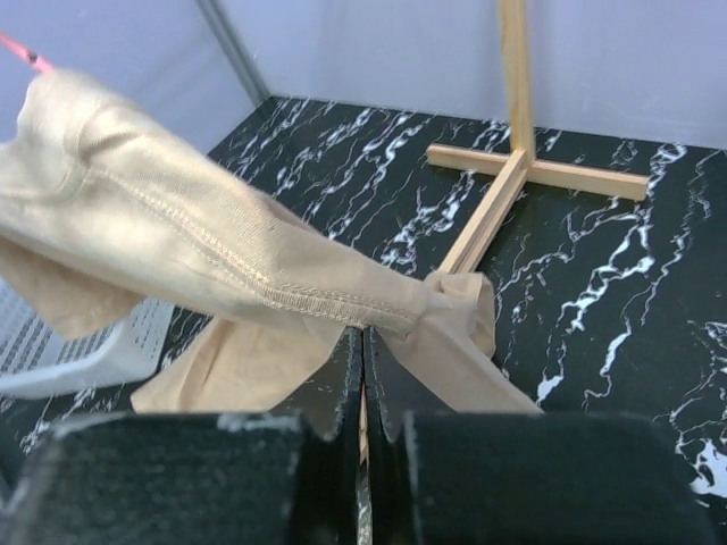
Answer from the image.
<question>Would a move to the left bring the gripper in line with the t-shirt @ 170,250? Write 1 for yes and 0 for no.</question>
<answer>1</answer>
<question>What distance along the pointing axis separates the jaws from the t-shirt @ 170,250? In millimetres, please.</question>
<answer>About 36 millimeters along the axis.</answer>
